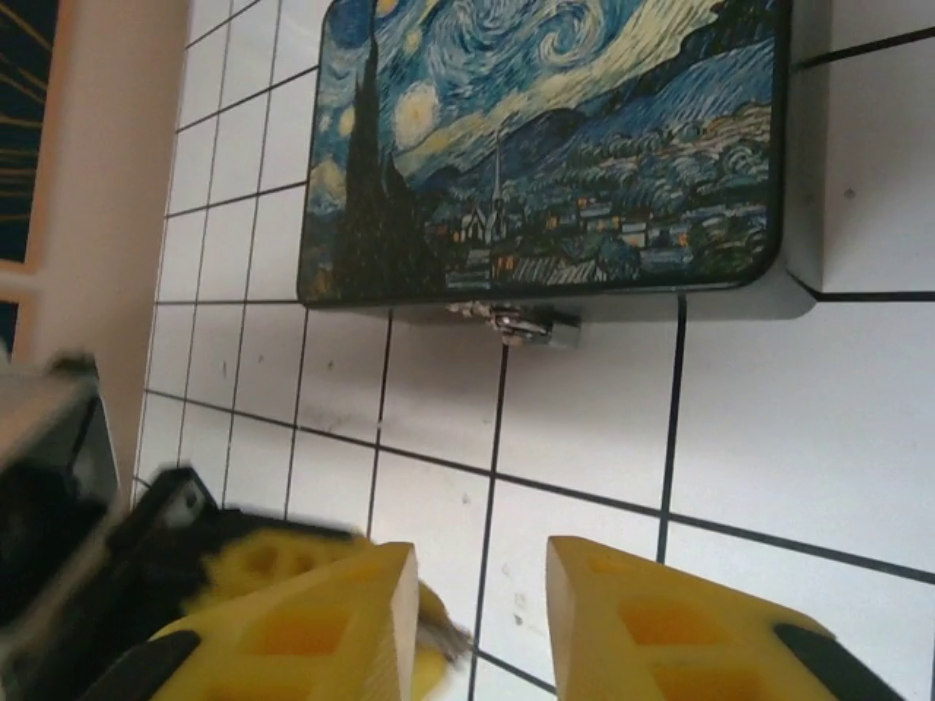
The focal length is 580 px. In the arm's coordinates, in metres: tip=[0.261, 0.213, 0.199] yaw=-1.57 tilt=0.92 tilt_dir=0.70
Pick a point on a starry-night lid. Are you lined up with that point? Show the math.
Starry-night lid: pixel (555, 146)
Going straight down, the gripper lands at: (775, 502)
Offset right in the picture: about -0.041 m
Offset up in the picture: about 0.134 m
Picture right, in the arm's axes = (cos(yaw), sin(yaw)) = (cos(-1.57), sin(-1.57)) = (0.001, -1.000)
Picture up, in the arm's axes = (-sin(yaw), cos(yaw)) = (1.000, 0.001)
Move = offset right * picture right + offset up * picture up = -0.041 * (0.001, -1.000) + 0.134 * (1.000, 0.001) = (0.134, 0.041) m
Goal = tip + move = (0.261, 0.213) + (0.134, 0.041) = (0.395, 0.254) m
Distance to move = sqrt(0.134^2 + 0.041^2) = 0.140 m
Lined up (within 0.02 m)? 0.140 >= 0.02, so no
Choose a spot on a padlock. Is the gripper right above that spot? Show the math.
Padlock: pixel (535, 323)
Going straight down, the gripper lands at: (775, 502)
Offset right in the picture: about -0.083 m
Offset up in the picture: about 0.081 m
Picture right, in the arm's axes = (cos(yaw), sin(yaw)) = (cos(-1.57), sin(-1.57)) = (0.001, -1.000)
Picture up, in the arm's axes = (-sin(yaw), cos(yaw)) = (1.000, 0.001)
Move = offset right * picture right + offset up * picture up = -0.083 * (0.001, -1.000) + 0.081 * (1.000, 0.001) = (0.081, 0.083) m
Goal = tip + move = (0.261, 0.213) + (0.081, 0.083) = (0.342, 0.296) m
Distance to move = sqrt(0.081^2 + 0.083^2) = 0.116 m
Lined up (within 0.02 m)? 0.116 >= 0.02, so no
